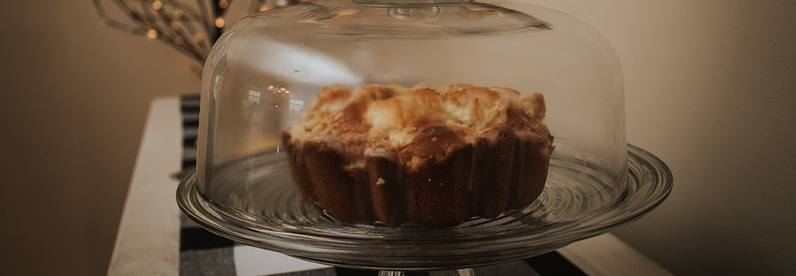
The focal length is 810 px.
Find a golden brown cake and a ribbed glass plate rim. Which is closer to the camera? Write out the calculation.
Golden brown cake: pixel (420, 153), depth ~ 54.7 cm
Ribbed glass plate rim: pixel (431, 251), depth ~ 47.8 cm
Depths: 47.8 < 54.7
Answer: ribbed glass plate rim
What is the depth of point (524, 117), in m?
0.583
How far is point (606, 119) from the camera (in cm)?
63.1
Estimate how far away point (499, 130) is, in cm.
56.3
